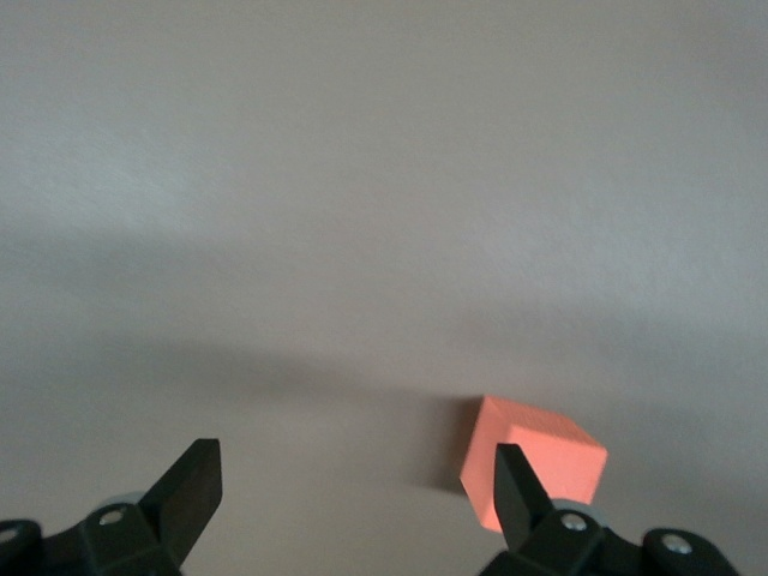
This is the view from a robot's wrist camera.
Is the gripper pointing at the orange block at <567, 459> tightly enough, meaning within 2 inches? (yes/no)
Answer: No.
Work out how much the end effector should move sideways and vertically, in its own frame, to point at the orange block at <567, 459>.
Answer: Right: 0.111 metres and down: 0.039 metres.
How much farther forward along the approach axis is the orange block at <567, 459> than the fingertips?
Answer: Approximately 0.092 metres.
